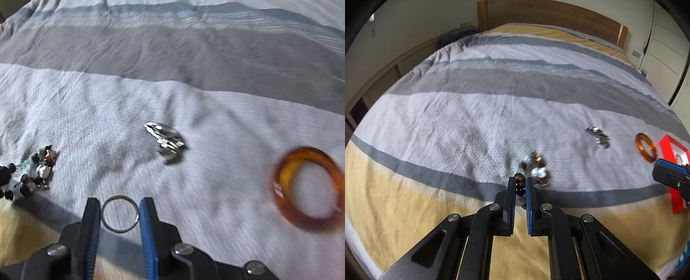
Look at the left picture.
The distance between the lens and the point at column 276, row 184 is 18.3 cm.
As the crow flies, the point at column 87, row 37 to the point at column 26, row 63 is 12.6 cm.
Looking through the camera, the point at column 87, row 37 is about 39.8 cm away.
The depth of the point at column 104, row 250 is 17.1 cm.
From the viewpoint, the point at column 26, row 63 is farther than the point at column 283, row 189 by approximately 18.6 cm.
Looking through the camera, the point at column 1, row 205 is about 19.4 cm away.
